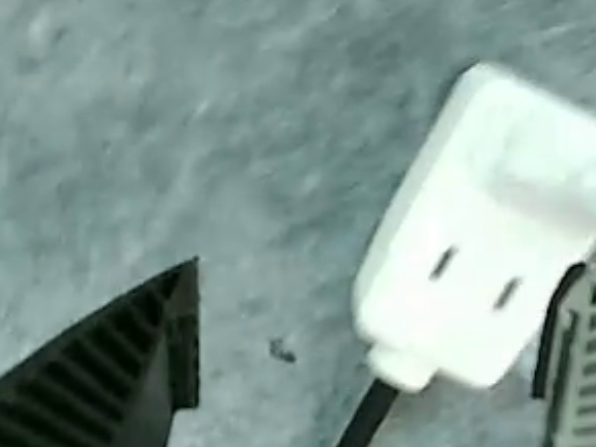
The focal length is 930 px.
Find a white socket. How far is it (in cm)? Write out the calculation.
Position in the image: (496, 238)
Endpoints: (448, 376), (590, 112)
Apparent size = √((590 - 448)² + (376 - 112)²) = 300 px
True size ≈ 4.9 cm
Distance = focal length × true size / apparent size = 930 × 4.9 / 300 = 15.2 cm
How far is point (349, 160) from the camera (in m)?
0.166
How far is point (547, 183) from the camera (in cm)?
14.5
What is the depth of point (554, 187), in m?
0.145
